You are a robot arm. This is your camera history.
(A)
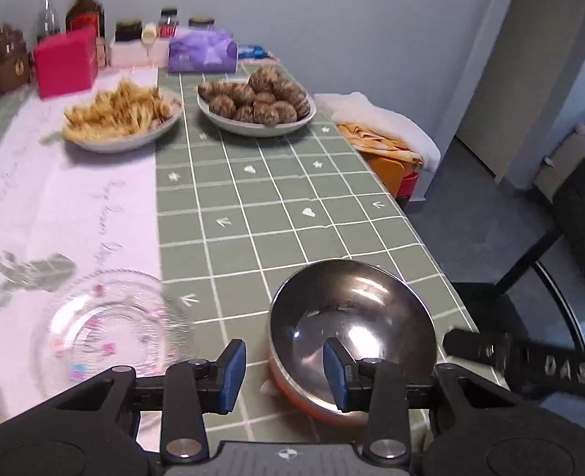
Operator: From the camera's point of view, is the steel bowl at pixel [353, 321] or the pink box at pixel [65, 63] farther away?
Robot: pink box
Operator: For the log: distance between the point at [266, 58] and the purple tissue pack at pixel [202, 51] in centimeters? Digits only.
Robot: 23.1
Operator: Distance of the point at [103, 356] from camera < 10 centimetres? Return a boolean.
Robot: false
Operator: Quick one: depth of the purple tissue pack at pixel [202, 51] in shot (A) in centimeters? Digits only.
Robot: 64.8
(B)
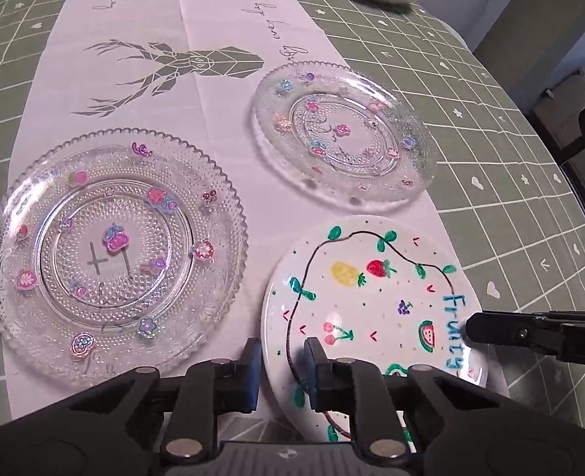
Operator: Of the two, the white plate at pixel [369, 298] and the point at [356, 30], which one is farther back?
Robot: point at [356, 30]
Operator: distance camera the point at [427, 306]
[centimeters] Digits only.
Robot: 20.5
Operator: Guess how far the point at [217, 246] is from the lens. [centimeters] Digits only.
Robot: 19.1
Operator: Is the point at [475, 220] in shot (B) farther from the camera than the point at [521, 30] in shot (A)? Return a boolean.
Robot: false
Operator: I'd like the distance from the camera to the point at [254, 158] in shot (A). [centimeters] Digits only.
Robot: 48.1
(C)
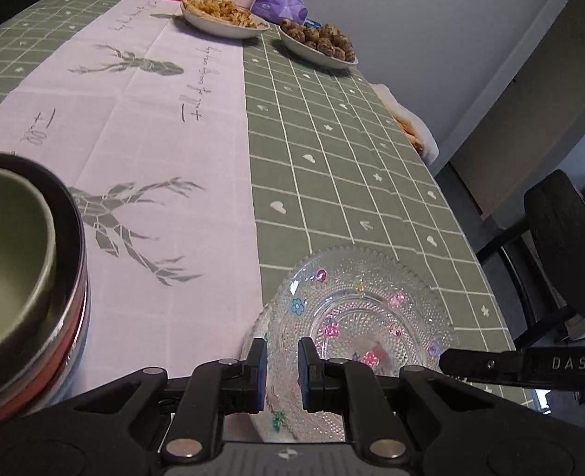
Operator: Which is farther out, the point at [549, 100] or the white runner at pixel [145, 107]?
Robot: point at [549, 100]
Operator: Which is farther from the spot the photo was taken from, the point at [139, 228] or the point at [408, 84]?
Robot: point at [408, 84]
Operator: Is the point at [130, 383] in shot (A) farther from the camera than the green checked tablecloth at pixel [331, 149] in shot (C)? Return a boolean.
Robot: false
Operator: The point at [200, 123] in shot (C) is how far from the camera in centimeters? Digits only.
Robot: 36.6
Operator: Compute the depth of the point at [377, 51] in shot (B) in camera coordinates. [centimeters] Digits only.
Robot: 36.3
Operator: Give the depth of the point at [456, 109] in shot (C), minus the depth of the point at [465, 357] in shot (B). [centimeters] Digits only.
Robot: 122.4
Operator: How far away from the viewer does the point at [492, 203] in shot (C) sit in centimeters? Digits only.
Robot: 237.5
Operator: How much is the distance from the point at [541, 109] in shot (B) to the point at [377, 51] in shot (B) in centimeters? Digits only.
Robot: 253.8
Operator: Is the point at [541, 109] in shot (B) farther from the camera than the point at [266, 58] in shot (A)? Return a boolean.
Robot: true
